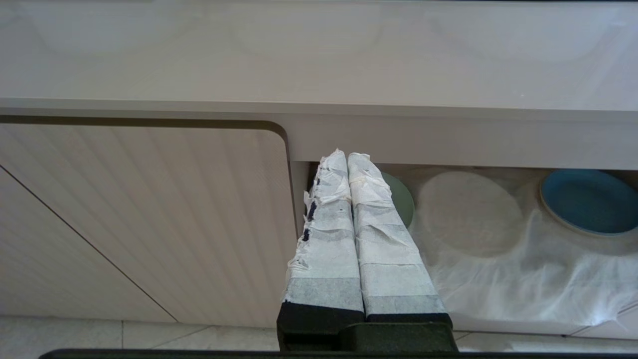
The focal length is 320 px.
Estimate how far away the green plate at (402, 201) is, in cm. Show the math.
Actual size ≈ 11.3 cm
Endpoints: (392, 176), (411, 220)
Size in the image = √((411 − 392)² + (220 − 176)²) = 48 px
Depth = focal length × actual size / size in the image = 320 × 11.3 / 48 = 75.3 cm
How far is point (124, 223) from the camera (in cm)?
52.5
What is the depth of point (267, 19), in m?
0.449
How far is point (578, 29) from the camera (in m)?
0.429
